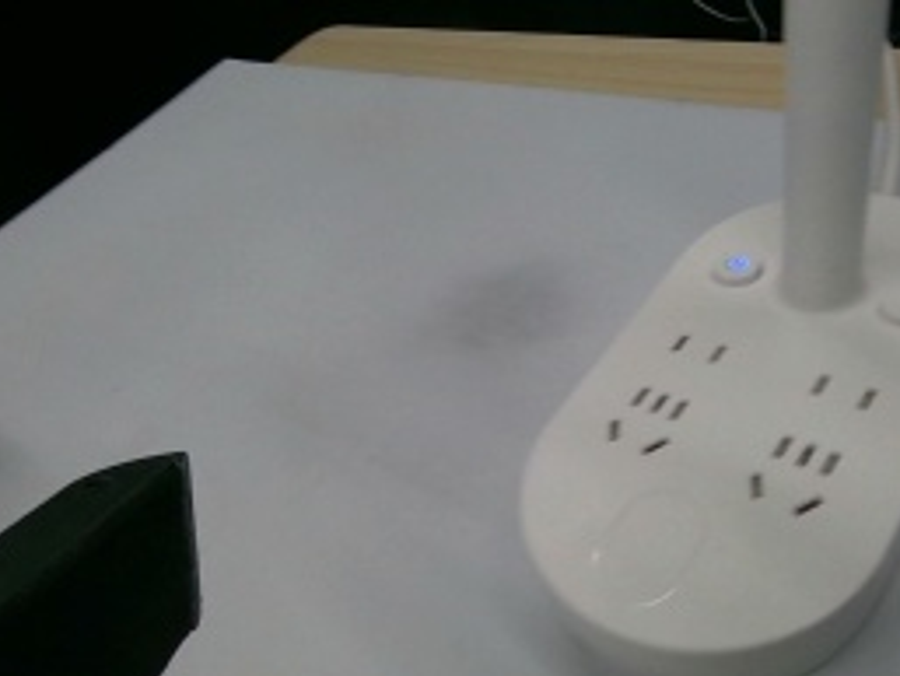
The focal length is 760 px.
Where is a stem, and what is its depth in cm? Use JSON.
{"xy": [831, 159], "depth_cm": 19.2}
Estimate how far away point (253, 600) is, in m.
0.26
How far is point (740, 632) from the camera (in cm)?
17.5
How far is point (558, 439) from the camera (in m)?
0.23
